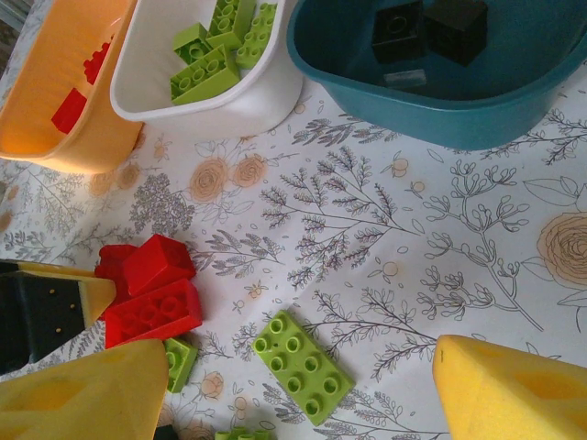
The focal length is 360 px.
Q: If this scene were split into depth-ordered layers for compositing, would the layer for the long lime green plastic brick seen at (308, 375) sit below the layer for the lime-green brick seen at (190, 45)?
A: no
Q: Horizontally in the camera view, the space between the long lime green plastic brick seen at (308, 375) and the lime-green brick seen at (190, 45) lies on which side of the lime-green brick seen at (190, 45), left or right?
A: right
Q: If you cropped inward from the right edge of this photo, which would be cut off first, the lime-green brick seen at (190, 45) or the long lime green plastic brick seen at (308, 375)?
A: the long lime green plastic brick
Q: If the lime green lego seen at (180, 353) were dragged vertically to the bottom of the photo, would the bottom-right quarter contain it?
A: no
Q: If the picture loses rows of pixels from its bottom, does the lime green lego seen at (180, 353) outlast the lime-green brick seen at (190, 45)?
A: no
